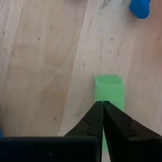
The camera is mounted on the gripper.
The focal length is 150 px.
What is the two-direction offset between the gripper axis and the green block at (109, 88)? Give it in centimetres.
Right by 0.4 cm / up by 1.7 cm
